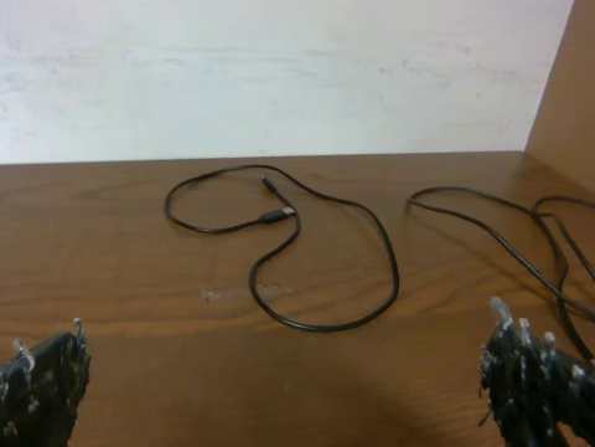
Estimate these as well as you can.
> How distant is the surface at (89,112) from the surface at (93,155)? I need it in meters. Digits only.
0.064
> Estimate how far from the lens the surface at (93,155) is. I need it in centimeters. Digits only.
56.2
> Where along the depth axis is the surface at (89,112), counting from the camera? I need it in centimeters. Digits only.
52.9
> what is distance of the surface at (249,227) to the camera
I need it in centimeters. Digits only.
44.7
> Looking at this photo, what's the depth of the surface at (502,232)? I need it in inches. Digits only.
18.7
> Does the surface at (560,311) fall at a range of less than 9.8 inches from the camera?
No.
